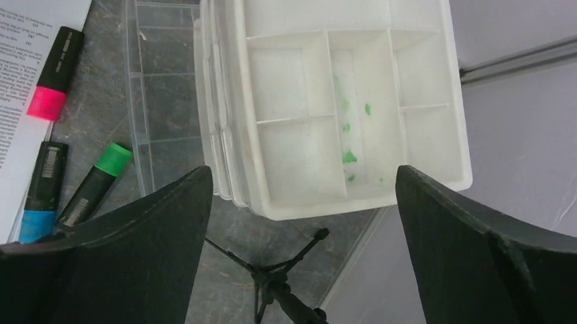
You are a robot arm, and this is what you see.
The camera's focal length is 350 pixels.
right or left: to end up in the horizontal centre of the frame, which way does the green marker at <108, 168> move? Return JSON. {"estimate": "right"}
In image coordinates, is the end effector's position right of the blue marker at <42, 200>? Return JSON. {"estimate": true}
If we drive the gripper forward 6 centimeters, do the fingertips go past the point where they'd be even with the green marker at <108, 168>? Return JSON. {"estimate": false}
